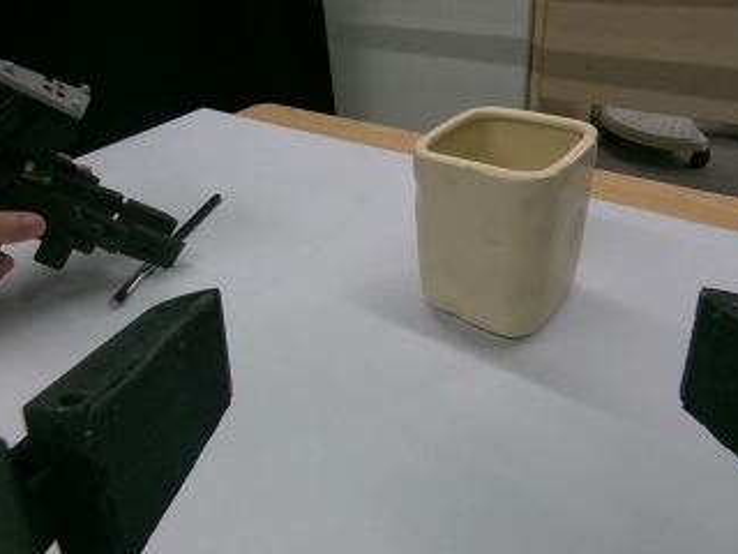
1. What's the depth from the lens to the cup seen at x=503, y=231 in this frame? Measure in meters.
The depth is 0.239 m.
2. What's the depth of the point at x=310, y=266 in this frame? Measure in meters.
The depth is 0.372 m.
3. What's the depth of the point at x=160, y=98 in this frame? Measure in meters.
The depth is 1.310 m.
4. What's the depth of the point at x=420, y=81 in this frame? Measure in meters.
The depth is 1.614 m.
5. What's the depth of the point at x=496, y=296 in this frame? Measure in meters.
The depth is 0.265 m.
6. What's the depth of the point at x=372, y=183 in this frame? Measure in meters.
The depth is 0.467 m.
